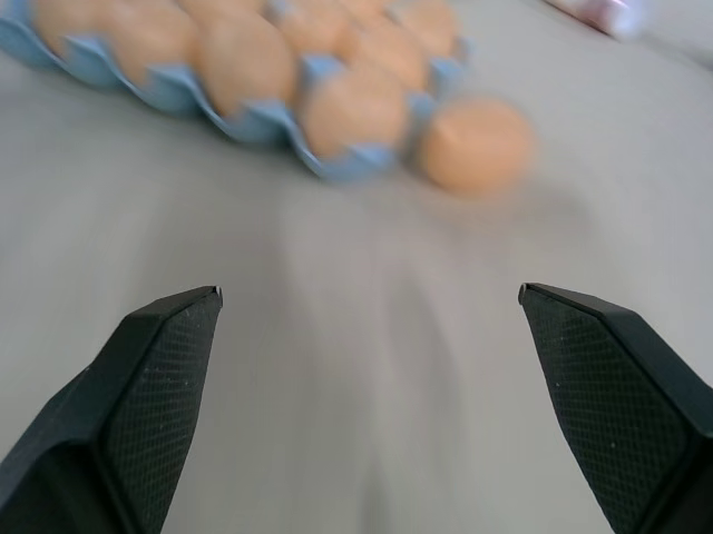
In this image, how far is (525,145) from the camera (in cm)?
20.0

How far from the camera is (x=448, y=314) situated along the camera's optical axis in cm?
15.9

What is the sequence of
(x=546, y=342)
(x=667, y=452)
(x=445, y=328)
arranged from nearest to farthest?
(x=667, y=452) < (x=546, y=342) < (x=445, y=328)

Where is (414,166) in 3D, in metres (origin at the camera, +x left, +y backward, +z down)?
(-0.031, -0.214, -0.049)

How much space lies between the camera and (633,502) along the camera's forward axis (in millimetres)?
64

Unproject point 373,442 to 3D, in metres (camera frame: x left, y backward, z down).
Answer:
(-0.007, -0.128, 0.052)

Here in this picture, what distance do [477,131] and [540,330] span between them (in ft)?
0.404

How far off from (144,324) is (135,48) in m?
0.147

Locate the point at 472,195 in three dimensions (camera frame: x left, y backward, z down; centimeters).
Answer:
(-5.7, -20.6, -3.3)

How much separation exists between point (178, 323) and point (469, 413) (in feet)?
0.316

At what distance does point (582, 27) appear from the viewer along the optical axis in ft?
1.321

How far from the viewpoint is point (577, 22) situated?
16.03 inches

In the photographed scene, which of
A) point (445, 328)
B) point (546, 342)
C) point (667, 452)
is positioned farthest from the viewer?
point (445, 328)

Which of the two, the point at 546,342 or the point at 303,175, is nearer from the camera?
the point at 546,342

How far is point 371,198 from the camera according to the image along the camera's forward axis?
0.195 meters

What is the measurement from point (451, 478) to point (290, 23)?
19.2 cm

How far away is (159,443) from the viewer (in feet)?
0.225

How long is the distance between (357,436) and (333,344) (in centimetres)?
3.1

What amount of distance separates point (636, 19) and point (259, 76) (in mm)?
413

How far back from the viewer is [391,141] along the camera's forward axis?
0.560 ft

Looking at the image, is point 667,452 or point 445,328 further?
point 445,328

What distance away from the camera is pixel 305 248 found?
0.171 metres

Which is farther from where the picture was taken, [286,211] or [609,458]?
[286,211]
